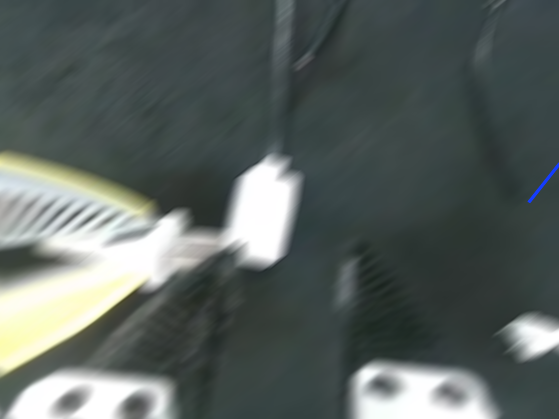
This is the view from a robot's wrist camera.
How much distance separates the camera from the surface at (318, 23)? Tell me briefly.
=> 225 millimeters or so.
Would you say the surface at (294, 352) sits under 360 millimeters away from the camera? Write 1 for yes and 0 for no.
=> 1
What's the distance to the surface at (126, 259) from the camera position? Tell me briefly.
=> About 123 millimeters.
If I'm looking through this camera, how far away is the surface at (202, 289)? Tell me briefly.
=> 103 millimeters from the camera.
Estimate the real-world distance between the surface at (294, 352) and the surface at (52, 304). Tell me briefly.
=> ~168 millimeters
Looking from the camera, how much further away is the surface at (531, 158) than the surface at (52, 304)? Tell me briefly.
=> Around 133 millimeters deeper.
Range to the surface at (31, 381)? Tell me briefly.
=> Somewhere near 232 millimeters.
